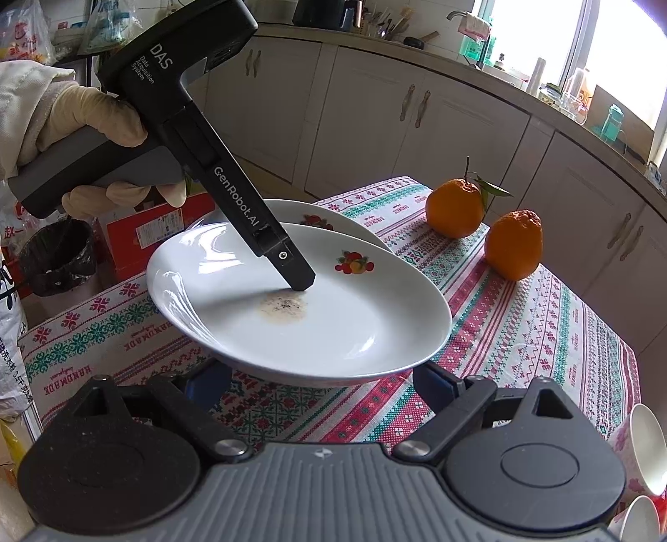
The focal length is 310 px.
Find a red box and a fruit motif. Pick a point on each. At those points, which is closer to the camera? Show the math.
Red box: pixel (133, 238), depth ~ 64.4 cm
Fruit motif: pixel (353, 262), depth ~ 20.2 cm
Depths: 20.2 < 64.4
Answer: fruit motif
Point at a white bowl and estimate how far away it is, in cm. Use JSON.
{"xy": [371, 317], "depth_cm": 17.2}
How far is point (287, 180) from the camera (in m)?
1.415
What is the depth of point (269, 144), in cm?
137.6
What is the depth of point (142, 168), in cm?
15.2
